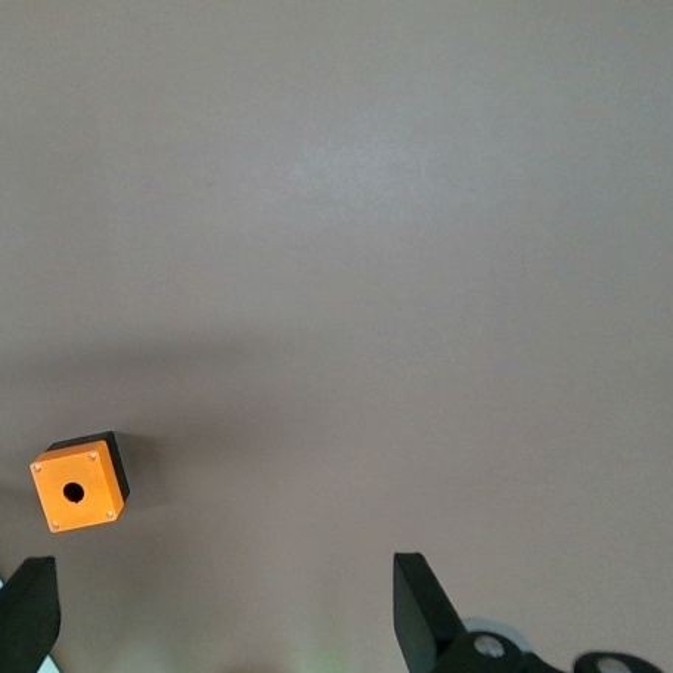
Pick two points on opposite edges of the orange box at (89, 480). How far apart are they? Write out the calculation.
Real span ≈ 8.6 cm
Edge pixels: (39, 494), (123, 471)
Span in pixels = √((123 − 39)² + (494 − 471)²) = 87 px
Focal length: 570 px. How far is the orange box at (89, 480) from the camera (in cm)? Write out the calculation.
Depth = focal length × real span / span in pixels = 570 × 8.6 / 87 = 56.3 cm
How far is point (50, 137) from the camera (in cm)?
57.0
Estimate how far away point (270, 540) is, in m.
0.656
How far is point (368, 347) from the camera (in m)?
0.610
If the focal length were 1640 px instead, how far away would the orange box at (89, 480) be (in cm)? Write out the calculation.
Depth = focal length × real span / span in pixels = 1640 × 8.6 / 87 = 162.1 cm
